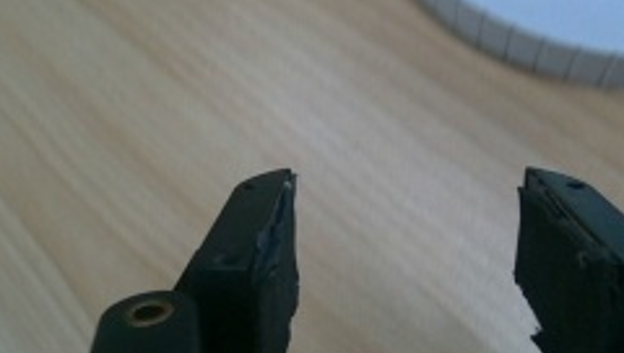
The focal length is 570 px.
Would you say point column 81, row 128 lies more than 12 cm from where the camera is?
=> Yes
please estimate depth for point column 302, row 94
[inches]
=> 7 in
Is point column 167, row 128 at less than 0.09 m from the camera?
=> No
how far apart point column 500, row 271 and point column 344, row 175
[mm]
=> 53 mm
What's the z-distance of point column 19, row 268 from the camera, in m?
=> 0.18 m
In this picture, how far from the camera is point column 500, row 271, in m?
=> 0.15 m
